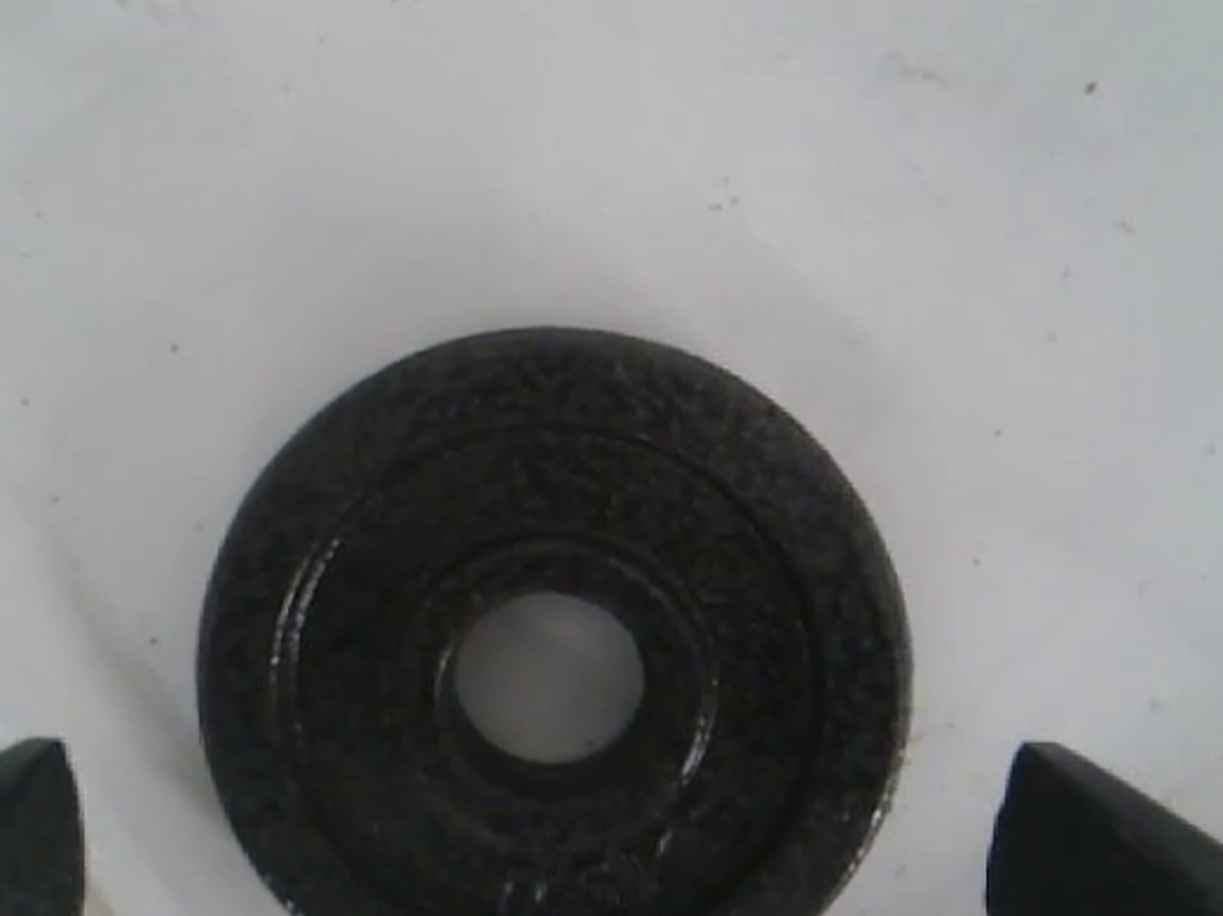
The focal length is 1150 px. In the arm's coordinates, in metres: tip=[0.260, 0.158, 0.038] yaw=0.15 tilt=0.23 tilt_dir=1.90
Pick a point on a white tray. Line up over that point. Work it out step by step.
White tray: at (994, 235)
Where the gripper would land: (554, 703)
Offset right in the picture ≈ 0.056 m
Offset up in the picture ≈ 0.065 m
Picture right, in the arm's axes = (cos(yaw), sin(yaw)) = (cos(0.15), sin(0.15)) = (0.989, 0.149)
Picture up, in the arm's axes = (-sin(yaw), cos(yaw)) = (-0.149, 0.989)
Move = offset right * picture right + offset up * picture up = 0.056 * (0.989, 0.149) + 0.065 * (-0.149, 0.989) = (0.046, 0.073) m
Target = tip + move = (0.260, 0.158) + (0.046, 0.073) = (0.306, 0.231) m
Length of the move = sqrt(0.046^2 + 0.073^2) = 0.086 m
Lined up already (within 0.02 m)? 0.086 >= 0.02, so no
